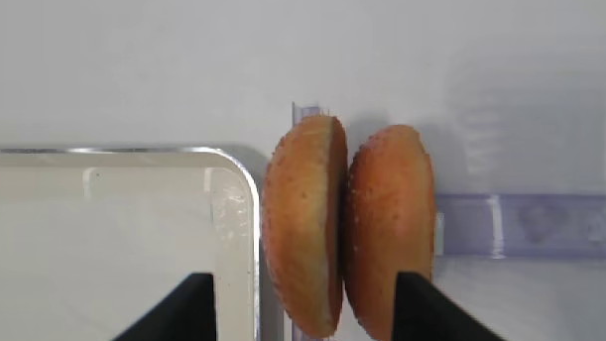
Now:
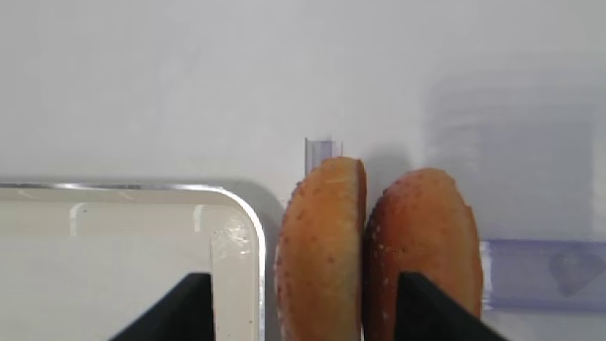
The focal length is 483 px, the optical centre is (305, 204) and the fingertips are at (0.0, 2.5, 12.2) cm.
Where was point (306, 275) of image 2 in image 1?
[284, 210]
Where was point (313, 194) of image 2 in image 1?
[292, 144]
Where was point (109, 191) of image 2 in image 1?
[118, 155]
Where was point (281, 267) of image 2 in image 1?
[265, 207]
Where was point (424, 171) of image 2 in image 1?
[392, 126]
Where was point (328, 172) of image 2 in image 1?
[306, 126]
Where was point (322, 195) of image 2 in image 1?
[299, 144]
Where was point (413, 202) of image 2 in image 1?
[380, 152]
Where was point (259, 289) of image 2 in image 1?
[254, 244]
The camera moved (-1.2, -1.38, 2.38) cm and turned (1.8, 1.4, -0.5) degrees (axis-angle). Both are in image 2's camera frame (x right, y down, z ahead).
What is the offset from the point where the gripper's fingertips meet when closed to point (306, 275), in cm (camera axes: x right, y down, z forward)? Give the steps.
Same point in image 1: (284, 210)
Lens distortion: small
With the camera's turn undone = (284, 210) rotated by (-1.8, -1.4, 0.5) degrees = (272, 225)
Shift in y = 225 − 275 = -50 px
Pixels from centre = 225 − 204 = 21 px
Depth = (focal length × move down − pixels from centre × move ahead) ÷ shift = (483 × (-1.38) − 21 × 2.38) ÷ (-50) = (-666.54 − 49.98) ÷ (-50) = -716.52 ÷ (-50) = 14.3 cm
Right of the camera = (x − centre x) × depth ÷ focal length = (306 − 305) × 14.3 ÷ 483 = 0.0 cm
Down from the camera = (y − centre y) × depth ÷ focal length = (275 − 204) × 14.3 ÷ 483 = 2.1 cm
From the fingertips = (right, down, depth) − fingertips = (0.0, 2.1, 14.3) − (0.0, 2.5, 12.2) = (0.0, -0.4, 2.1) cm
If I closed now, would that point be between the fingertips? no
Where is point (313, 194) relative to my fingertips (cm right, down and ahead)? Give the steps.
Same point in image 1: (292, 144)
Lens distortion: small
With the camera's turn undone = (292, 144) rotated by (-1.8, -1.4, 0.5) degrees = (281, 159)
Shift in y = 159 − 194 = -35 px
Pixels from centre = 159 − 204 = -45 px
Depth = (focal length × move down − pixels from centre × move ahead) ÷ shift = (483 × (-1.38) − (-45) × 2.38) ÷ (-35) = (-666.54 − (-107.1)) ÷ (-35) = -559.44 ÷ (-35) = 16.0 cm
Right of the camera = (x − centre x) × depth ÷ focal length = (313 − 305) × 16.0 ÷ 483 = 0.3 cm
Down from the camera = (y − centre y) × depth ÷ focal length = (194 − 204) × 16.0 ÷ 483 = -0.3 cm
From the fingertips = (right, down, depth) − fingertips = (0.3, -0.3, 16.0) − (0.0, 2.5, 12.2) = (0.3, -2.8, 3.8) cm
If I closed now, would that point be between the fingertips? no
